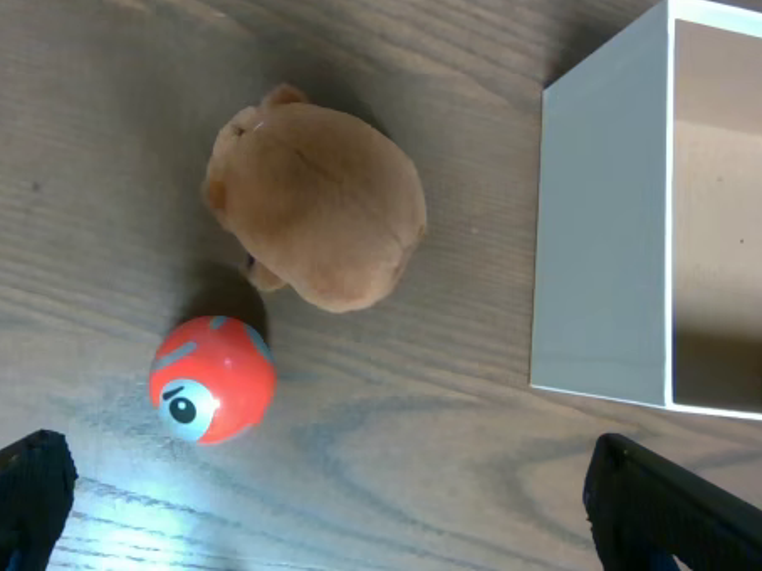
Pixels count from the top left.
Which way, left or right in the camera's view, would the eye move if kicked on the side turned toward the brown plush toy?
Left.
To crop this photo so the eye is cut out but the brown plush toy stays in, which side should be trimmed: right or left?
Left.
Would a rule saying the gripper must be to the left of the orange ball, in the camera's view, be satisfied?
No.
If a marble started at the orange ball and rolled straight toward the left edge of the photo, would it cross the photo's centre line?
No.
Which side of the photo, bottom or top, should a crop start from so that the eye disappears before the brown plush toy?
Bottom.
